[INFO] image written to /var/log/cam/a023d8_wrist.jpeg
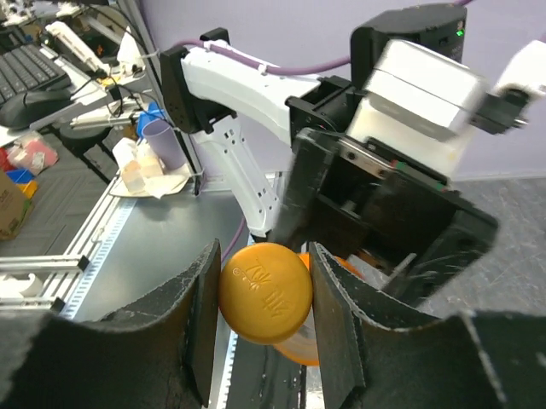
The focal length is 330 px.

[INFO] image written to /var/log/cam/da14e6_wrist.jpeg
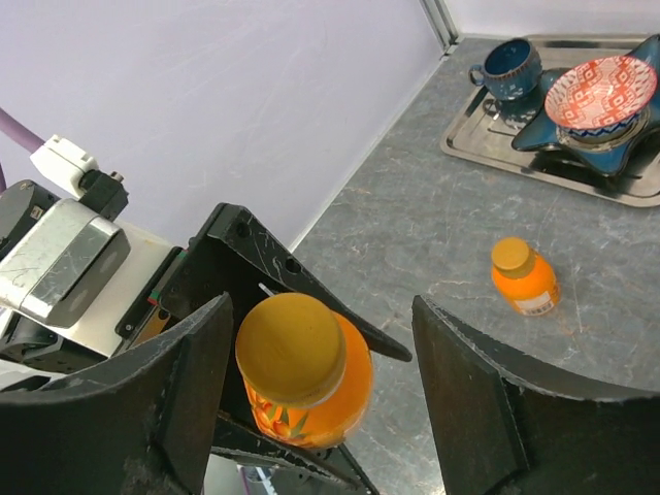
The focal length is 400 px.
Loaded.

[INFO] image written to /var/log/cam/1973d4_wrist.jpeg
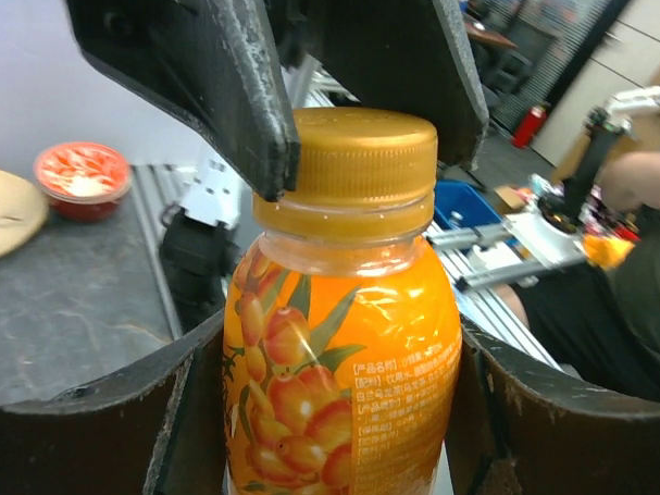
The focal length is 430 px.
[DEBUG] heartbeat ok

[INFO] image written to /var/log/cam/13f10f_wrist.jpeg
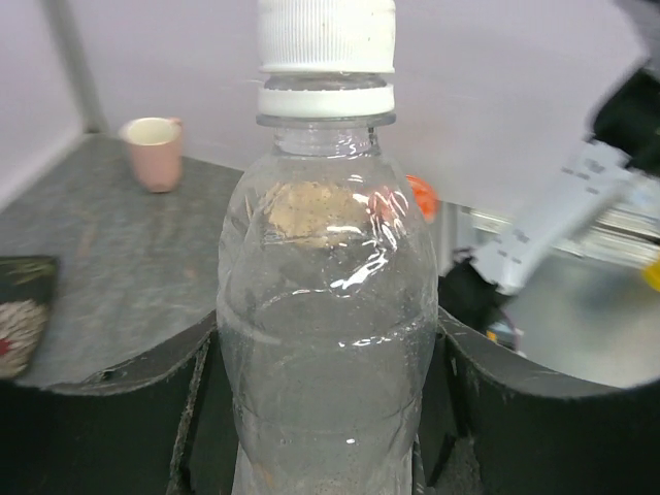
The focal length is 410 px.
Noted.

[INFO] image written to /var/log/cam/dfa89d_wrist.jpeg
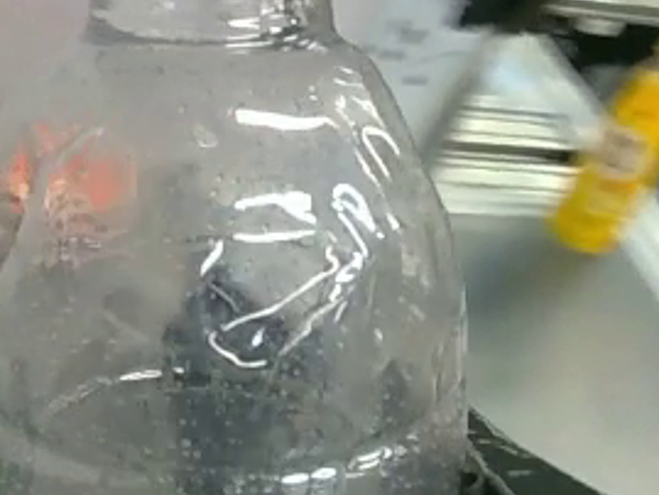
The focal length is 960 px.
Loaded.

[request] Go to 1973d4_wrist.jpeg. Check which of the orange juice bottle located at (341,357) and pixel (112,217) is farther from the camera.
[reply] Pixel (112,217)
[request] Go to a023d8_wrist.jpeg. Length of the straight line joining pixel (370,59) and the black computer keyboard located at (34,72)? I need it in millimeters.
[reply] Around 639 mm
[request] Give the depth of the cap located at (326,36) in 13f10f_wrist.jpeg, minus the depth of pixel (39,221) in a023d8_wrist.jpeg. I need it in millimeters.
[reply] -2138 mm
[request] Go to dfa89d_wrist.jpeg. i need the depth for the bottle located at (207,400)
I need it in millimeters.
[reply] Around 83 mm
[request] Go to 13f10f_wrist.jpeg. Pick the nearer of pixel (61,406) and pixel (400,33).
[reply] Pixel (61,406)
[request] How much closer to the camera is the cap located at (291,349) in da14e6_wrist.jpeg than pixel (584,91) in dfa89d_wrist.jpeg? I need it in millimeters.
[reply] 1067 mm
